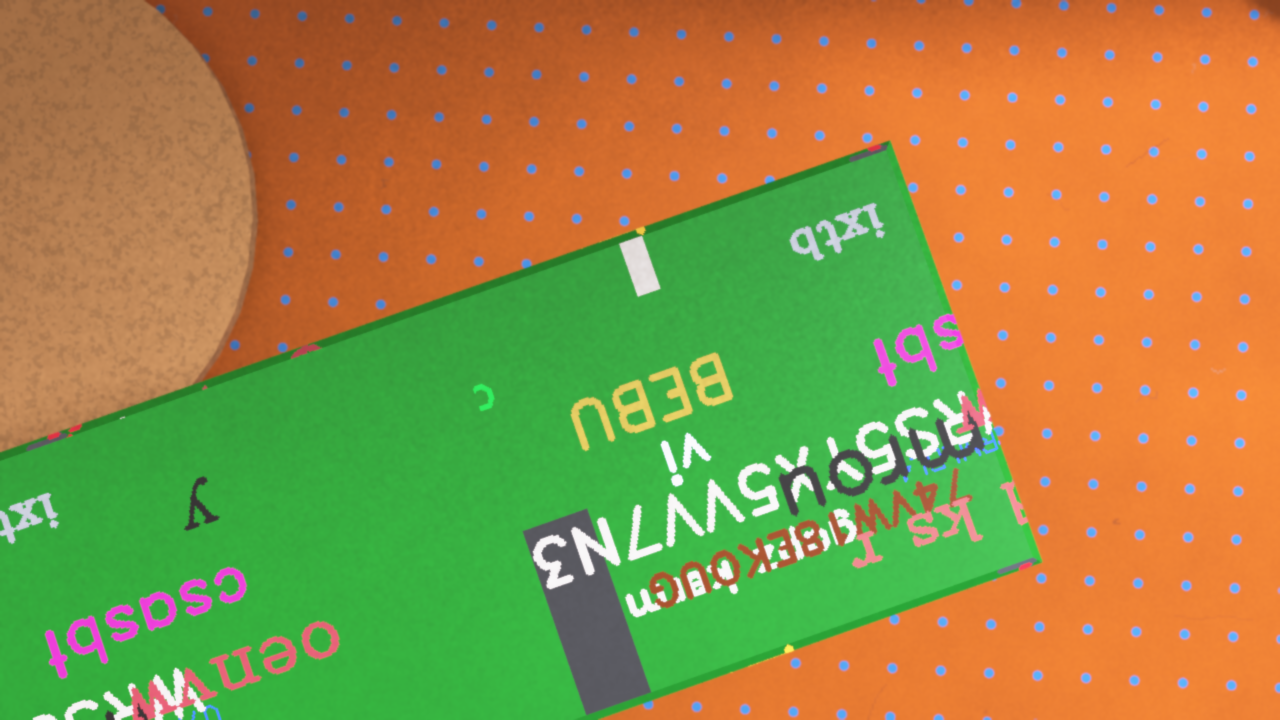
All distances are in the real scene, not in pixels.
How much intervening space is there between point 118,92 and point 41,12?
0.021m

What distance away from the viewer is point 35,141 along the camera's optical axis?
295 mm

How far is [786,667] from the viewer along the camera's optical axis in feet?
0.964

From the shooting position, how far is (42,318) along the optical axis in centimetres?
29.3

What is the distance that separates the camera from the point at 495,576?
13.4 centimetres

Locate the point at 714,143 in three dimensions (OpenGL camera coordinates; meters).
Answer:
(0.014, 0.040, -0.298)

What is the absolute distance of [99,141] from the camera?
0.966 feet

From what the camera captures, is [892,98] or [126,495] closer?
[126,495]

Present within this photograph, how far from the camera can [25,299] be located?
293 millimetres

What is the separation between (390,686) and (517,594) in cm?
1.3

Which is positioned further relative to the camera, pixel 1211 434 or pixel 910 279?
pixel 1211 434

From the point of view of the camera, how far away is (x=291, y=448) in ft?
0.442

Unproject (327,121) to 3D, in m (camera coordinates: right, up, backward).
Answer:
(-0.058, 0.044, -0.298)

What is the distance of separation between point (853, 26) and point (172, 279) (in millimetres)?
134

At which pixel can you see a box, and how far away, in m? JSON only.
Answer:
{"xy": [528, 485], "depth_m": 0.134}

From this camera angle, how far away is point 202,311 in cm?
29.3

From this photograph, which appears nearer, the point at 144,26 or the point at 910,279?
the point at 910,279

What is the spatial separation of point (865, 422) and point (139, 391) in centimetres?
19.3
